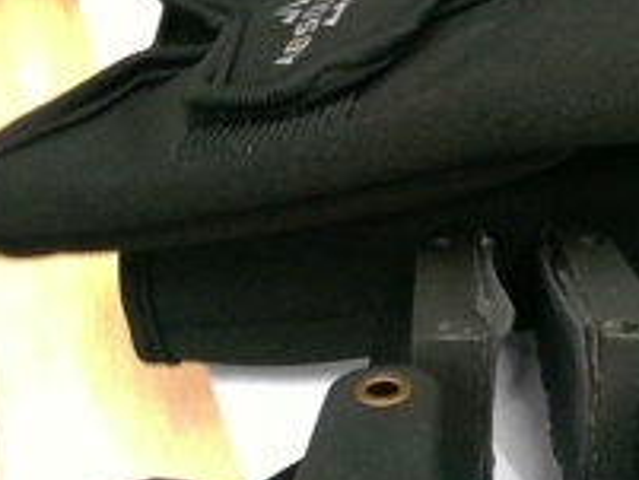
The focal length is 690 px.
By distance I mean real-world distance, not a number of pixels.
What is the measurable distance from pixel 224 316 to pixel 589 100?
0.059m

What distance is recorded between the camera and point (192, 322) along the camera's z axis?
10.4 centimetres

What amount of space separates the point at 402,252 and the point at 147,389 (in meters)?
0.074

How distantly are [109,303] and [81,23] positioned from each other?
10.4cm

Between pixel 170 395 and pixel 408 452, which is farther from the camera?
pixel 170 395

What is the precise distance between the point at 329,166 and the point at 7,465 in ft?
0.341

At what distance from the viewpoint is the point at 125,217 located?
0.315ft

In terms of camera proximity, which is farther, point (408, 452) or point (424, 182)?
point (424, 182)

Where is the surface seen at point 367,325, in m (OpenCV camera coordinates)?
(0.007, 0.013, 0.102)

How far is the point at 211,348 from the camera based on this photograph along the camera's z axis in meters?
0.105

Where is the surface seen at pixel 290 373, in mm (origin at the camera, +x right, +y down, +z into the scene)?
(-4, 20, 105)

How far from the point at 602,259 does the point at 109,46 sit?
0.484 feet

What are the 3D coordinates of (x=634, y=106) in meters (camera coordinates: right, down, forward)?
(0.036, -0.016, 0.075)

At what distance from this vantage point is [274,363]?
10.5 cm

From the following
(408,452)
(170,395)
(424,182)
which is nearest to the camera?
(408,452)

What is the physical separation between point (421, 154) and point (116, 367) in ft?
0.314

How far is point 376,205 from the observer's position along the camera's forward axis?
0.296 feet

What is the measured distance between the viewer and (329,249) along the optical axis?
0.323 ft

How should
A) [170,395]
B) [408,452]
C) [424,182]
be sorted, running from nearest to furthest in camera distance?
[408,452] < [424,182] < [170,395]

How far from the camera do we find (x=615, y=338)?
0.065 m

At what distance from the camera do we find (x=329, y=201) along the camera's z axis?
0.090 metres

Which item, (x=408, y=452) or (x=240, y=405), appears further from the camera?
(x=240, y=405)

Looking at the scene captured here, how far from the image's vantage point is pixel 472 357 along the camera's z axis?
6.8 centimetres
